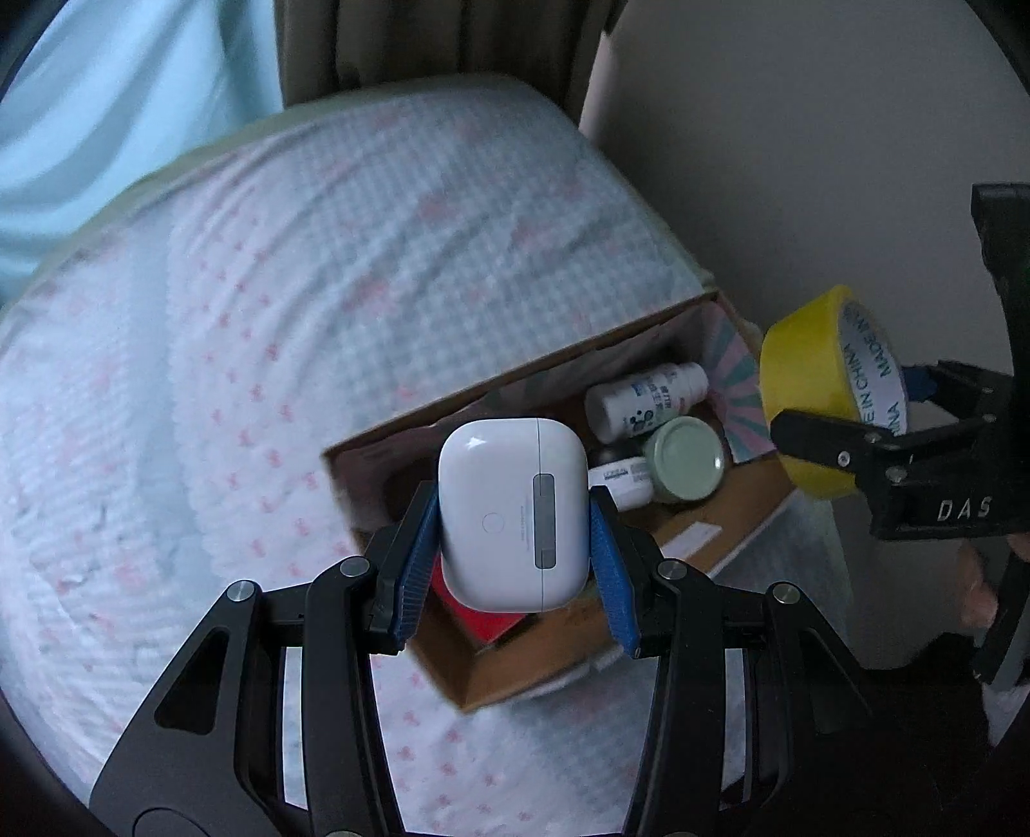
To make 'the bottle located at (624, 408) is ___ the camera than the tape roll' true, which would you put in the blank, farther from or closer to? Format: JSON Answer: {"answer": "farther from"}
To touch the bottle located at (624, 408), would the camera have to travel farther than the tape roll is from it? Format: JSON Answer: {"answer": "yes"}
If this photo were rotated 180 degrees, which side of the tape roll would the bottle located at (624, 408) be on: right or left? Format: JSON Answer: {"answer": "right"}
